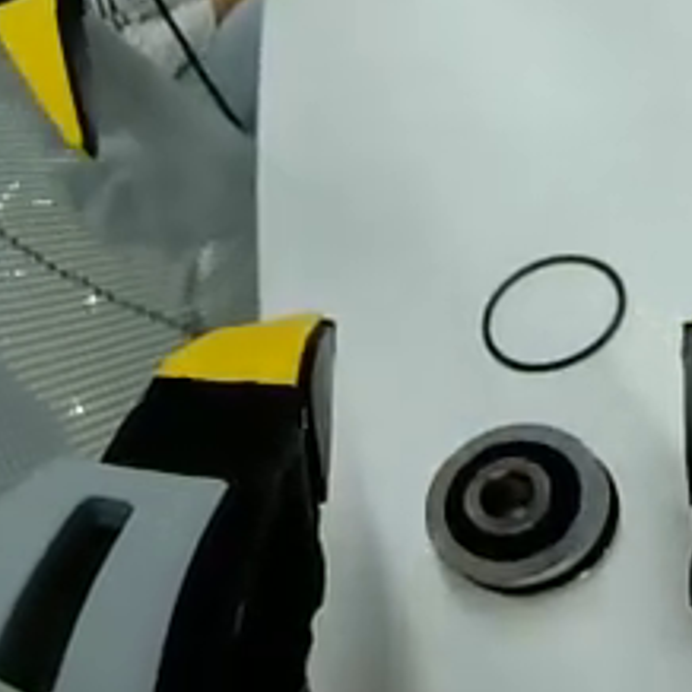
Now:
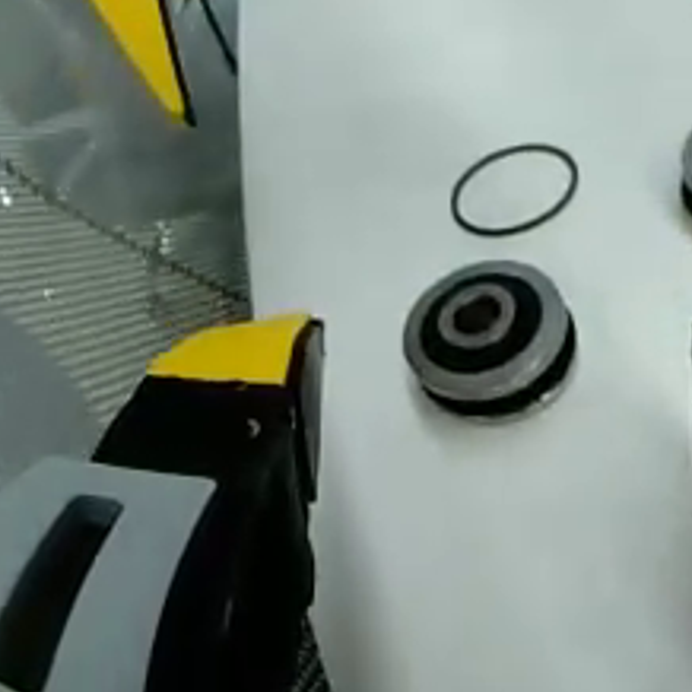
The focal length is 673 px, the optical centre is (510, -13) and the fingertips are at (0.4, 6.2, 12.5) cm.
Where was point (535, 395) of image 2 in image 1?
[574, 574]
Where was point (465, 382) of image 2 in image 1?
[500, 569]
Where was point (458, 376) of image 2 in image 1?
[493, 563]
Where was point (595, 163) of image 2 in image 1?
[641, 282]
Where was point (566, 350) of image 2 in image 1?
[608, 528]
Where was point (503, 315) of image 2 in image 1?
[537, 496]
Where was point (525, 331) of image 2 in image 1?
[562, 516]
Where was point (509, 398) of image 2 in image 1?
[547, 581]
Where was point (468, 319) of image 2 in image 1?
[498, 497]
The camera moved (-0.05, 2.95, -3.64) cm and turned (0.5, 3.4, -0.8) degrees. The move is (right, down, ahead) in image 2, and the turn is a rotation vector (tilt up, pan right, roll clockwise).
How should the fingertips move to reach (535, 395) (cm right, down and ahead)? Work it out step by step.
Same point in image 1: (574, 574)
Lens distortion: too large to triangulate
Depth by eye: about 13.8 cm
Right of the camera: about 0.6 cm
Down from the camera: about 9.6 cm
Offset = (right, down, depth) - fingertips = (0.6, 9.6, 13.8) - (0.4, 6.2, 12.5) = (0.2, 3.4, 1.3) cm
If I closed now, would that point be between the fingertips? no
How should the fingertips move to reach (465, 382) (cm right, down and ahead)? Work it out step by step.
Same point in image 1: (500, 569)
Lens distortion: too large to triangulate
Depth by eye: about 13.5 cm
Right of the camera: about -1.1 cm
Down from the camera: about 9.1 cm
Offset = (right, down, depth) - fingertips = (-1.1, 9.1, 13.5) - (0.4, 6.2, 12.5) = (-1.5, 2.9, 1.0) cm
If I closed now, would that point be between the fingertips? no
